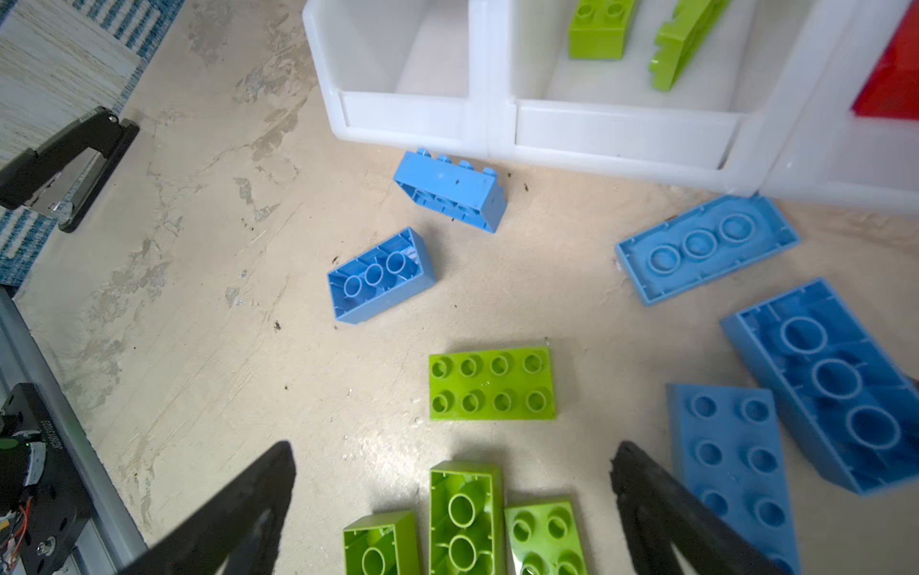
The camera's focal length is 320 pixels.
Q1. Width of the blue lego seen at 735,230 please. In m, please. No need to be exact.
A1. 0.03

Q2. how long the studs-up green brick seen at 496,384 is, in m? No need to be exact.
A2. 0.06

